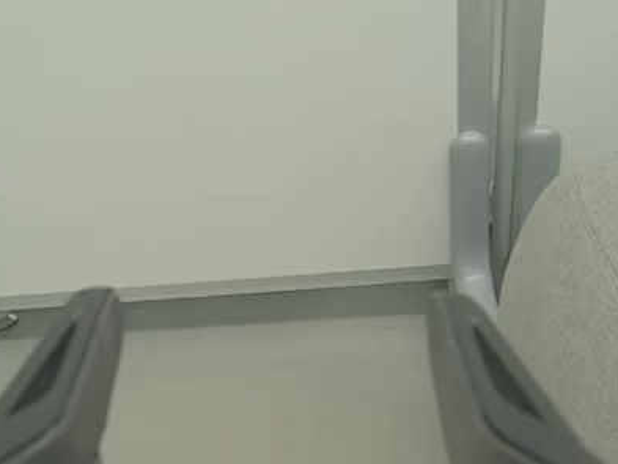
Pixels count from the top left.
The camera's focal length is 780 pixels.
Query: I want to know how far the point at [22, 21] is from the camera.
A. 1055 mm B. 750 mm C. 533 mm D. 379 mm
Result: B. 750 mm
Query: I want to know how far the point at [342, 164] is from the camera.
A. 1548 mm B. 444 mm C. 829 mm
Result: C. 829 mm
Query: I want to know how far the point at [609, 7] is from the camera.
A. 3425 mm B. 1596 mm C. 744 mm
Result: C. 744 mm
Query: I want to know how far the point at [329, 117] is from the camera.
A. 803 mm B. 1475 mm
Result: A. 803 mm
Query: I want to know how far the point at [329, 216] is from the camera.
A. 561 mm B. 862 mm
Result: B. 862 mm
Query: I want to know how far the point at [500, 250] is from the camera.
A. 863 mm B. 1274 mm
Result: A. 863 mm
